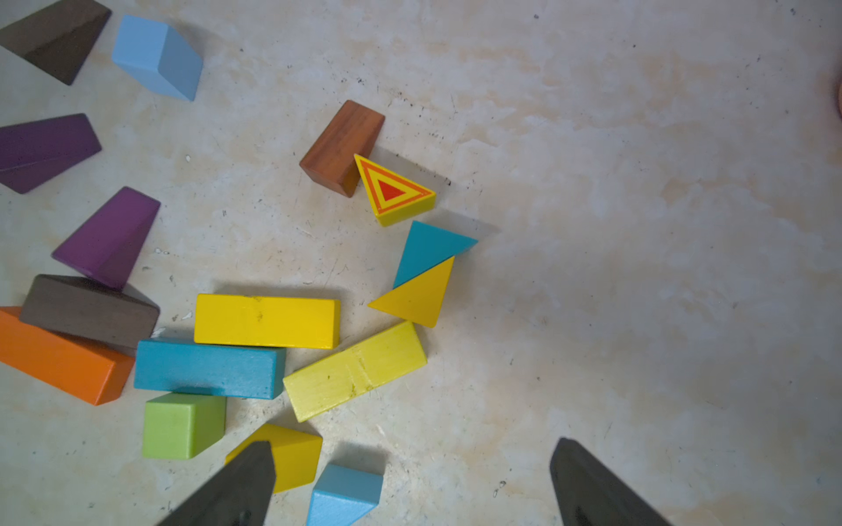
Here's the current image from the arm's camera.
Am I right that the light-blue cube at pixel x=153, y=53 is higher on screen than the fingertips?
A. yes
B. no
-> A. yes
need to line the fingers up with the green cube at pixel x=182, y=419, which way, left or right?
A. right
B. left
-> B. left
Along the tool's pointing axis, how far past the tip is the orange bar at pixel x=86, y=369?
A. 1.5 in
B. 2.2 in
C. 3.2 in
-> C. 3.2 in
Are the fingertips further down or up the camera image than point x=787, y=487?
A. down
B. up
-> B. up
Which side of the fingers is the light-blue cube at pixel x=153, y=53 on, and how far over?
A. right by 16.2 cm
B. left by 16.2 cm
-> B. left by 16.2 cm
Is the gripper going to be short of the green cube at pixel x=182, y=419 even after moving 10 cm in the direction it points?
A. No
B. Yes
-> A. No
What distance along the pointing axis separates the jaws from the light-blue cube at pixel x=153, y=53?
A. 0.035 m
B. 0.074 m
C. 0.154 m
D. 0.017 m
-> C. 0.154 m
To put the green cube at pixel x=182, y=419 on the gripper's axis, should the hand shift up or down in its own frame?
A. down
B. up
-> A. down
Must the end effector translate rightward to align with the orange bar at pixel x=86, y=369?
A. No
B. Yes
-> A. No
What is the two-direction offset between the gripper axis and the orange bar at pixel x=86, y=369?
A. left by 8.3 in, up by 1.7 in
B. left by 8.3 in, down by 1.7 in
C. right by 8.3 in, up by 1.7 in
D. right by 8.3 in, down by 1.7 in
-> B. left by 8.3 in, down by 1.7 in
